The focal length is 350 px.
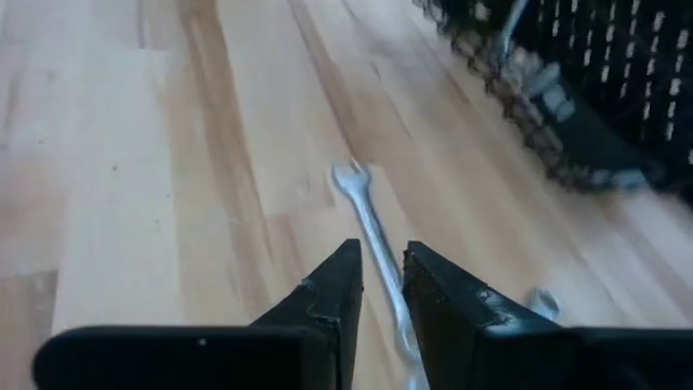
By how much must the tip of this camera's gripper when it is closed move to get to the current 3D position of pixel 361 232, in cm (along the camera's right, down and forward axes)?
(-0.4, 0.2, 9.7)

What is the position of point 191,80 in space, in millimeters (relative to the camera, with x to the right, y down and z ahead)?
(-110, -80, 240)

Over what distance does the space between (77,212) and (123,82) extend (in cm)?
10.0

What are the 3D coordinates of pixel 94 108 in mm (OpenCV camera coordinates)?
(-149, -51, 202)

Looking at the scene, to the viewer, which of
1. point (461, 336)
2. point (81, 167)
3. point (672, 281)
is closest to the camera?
point (461, 336)

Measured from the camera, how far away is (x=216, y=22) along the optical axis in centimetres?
29.1

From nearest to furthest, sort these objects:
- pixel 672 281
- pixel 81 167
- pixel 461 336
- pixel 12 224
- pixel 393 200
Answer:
pixel 461 336 → pixel 12 224 → pixel 81 167 → pixel 393 200 → pixel 672 281

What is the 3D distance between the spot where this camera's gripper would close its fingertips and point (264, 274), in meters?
0.09

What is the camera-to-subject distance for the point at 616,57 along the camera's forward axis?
315mm

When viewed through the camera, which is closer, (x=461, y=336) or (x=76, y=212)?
(x=461, y=336)

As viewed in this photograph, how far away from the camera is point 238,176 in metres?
0.20

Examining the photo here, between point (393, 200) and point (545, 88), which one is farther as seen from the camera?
point (545, 88)

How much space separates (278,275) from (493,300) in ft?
0.42

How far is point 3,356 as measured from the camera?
126 millimetres

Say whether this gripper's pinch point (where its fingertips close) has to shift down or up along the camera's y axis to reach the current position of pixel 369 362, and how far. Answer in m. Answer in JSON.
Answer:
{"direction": "down", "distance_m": 0.059}

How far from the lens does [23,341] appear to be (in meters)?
0.13

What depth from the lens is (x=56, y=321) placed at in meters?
0.14

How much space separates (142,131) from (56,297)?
0.10m

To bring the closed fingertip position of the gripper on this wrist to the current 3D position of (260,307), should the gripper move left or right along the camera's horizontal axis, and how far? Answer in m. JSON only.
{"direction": "left", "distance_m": 0.052}

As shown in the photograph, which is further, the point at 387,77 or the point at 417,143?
the point at 387,77

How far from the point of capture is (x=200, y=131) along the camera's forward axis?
0.22 m

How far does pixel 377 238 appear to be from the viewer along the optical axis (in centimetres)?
20.6

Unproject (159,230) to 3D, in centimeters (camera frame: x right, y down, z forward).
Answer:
(-9.3, 1.6, 17.1)

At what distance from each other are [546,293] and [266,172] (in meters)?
0.19

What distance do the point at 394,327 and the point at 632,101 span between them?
0.987 ft

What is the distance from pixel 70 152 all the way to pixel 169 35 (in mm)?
129

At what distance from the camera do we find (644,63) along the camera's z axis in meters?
0.30
